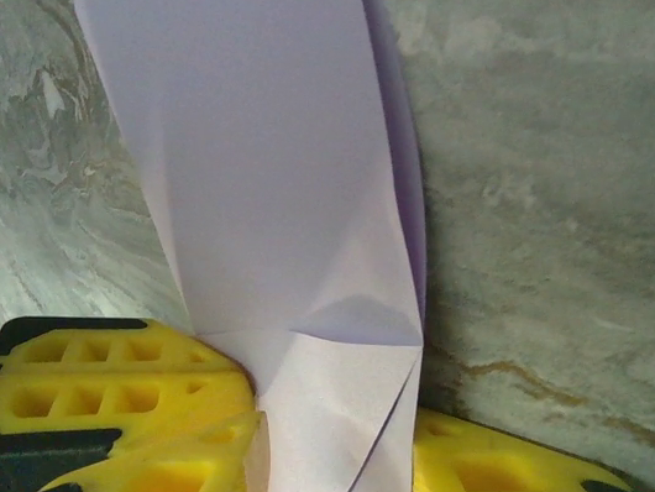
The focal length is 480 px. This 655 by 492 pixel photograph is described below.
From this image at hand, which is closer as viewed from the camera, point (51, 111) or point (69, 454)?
point (69, 454)

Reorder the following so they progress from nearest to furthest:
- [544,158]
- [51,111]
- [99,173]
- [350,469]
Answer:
[544,158], [350,469], [99,173], [51,111]

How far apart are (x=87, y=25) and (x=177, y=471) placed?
5.38 inches

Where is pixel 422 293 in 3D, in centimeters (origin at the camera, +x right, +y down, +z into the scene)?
(1.6, 0.8, 8.3)

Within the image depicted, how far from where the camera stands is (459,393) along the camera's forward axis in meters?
0.08

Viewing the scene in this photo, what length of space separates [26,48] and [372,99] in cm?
18.7

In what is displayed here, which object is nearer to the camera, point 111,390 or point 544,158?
point 544,158

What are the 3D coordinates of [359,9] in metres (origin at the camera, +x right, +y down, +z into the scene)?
(0.005, -0.038, 0.077)

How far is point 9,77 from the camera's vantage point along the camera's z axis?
0.747ft

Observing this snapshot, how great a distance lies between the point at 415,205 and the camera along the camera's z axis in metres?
0.08

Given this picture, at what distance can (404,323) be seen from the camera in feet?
0.29

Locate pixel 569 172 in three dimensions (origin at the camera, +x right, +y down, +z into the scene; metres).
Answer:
(0.031, -0.009, 0.061)

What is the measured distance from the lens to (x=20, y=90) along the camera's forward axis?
0.22 m

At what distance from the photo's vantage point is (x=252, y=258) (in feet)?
0.39

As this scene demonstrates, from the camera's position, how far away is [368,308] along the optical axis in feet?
0.30

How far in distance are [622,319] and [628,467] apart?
22 millimetres

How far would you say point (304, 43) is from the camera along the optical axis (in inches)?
3.41

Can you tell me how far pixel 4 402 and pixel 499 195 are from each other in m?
0.12

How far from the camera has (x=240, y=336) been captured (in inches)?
5.23

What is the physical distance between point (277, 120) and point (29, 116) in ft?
0.60

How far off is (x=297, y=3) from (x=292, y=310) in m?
0.06

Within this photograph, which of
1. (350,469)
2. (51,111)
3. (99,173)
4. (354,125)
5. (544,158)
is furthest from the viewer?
(51,111)
